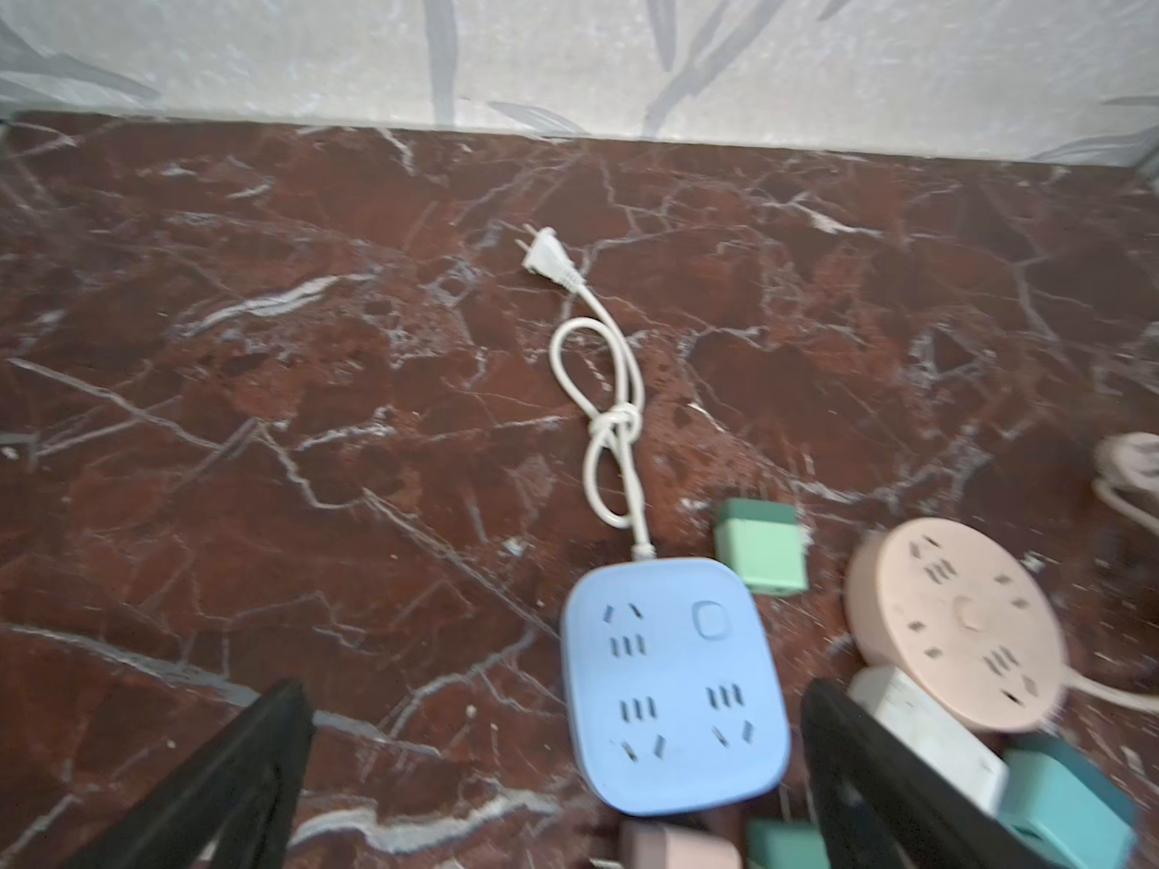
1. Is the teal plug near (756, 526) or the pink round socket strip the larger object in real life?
the pink round socket strip
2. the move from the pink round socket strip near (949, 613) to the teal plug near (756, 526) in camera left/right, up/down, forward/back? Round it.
4 inches to the left, 2 inches up, 0 inches forward
